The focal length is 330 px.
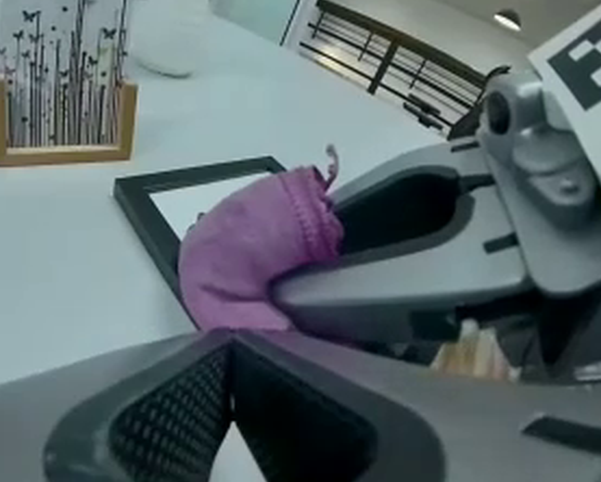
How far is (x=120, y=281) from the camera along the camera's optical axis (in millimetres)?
154

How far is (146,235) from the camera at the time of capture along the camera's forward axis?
0.171 meters

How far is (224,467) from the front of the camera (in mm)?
122

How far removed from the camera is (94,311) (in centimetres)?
13.7

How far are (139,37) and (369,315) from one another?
42.2 cm

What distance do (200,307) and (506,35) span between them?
20.591 ft

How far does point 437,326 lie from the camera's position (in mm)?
117

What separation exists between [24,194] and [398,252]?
207 mm

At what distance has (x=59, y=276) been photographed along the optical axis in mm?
137

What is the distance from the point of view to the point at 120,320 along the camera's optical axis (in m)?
0.141

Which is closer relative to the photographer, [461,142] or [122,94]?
[461,142]

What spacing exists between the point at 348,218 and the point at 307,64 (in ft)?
2.535

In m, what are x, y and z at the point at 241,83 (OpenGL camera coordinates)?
(-0.086, 0.243, -0.462)

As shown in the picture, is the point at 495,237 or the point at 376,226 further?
the point at 376,226

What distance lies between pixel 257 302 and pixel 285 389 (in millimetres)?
64

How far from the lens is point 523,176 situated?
0.112 m

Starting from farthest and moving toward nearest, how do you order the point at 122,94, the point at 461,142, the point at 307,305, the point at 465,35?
the point at 465,35 → the point at 122,94 → the point at 461,142 → the point at 307,305

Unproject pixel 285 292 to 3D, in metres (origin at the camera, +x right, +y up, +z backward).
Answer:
(-0.006, -0.022, -0.144)

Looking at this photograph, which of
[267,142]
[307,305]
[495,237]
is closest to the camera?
[495,237]

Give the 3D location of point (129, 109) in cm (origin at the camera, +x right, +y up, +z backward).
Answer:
(-12.1, 9.1, -19.8)

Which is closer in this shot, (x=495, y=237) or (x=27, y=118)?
(x=495, y=237)

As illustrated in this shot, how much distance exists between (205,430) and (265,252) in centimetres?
7.2

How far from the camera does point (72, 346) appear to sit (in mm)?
121
